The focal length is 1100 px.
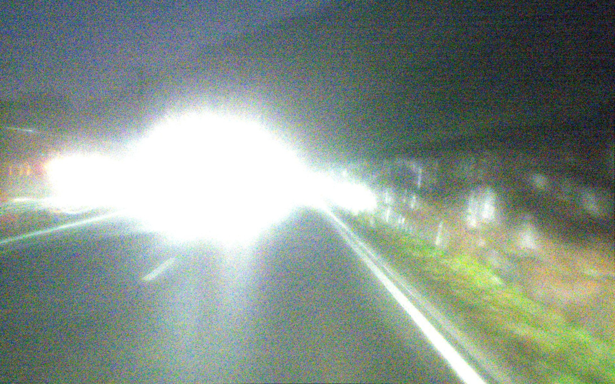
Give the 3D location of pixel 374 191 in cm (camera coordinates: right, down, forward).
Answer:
(218, 11, 3477)

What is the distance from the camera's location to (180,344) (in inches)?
386

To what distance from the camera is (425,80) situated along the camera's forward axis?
60.9m

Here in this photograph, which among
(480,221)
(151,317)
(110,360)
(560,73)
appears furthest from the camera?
(560,73)

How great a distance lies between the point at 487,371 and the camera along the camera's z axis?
27.1 ft

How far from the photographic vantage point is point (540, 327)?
10.2 meters

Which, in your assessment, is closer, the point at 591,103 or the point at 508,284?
the point at 508,284

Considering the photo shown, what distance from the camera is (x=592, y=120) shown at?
20.4 meters

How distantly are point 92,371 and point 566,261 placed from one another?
4673mm

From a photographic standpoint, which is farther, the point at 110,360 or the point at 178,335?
the point at 178,335

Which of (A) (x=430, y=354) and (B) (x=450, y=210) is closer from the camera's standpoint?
(A) (x=430, y=354)

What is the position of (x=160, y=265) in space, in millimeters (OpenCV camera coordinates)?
(-2332, 1239, 17711)

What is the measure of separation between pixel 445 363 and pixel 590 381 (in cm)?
209

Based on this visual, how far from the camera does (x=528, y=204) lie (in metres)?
12.8

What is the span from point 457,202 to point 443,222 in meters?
1.78

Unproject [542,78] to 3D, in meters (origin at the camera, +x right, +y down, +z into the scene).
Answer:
(7.11, -3.27, 32.89)

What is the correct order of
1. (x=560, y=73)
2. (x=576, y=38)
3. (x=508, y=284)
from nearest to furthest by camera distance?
(x=508, y=284) → (x=576, y=38) → (x=560, y=73)

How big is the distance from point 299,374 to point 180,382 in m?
0.96

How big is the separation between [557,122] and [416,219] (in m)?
3.81

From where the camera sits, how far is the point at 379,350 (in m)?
9.63

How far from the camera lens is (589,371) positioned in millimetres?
8005

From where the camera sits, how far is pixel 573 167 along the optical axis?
11.2 metres

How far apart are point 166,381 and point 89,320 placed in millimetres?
3327
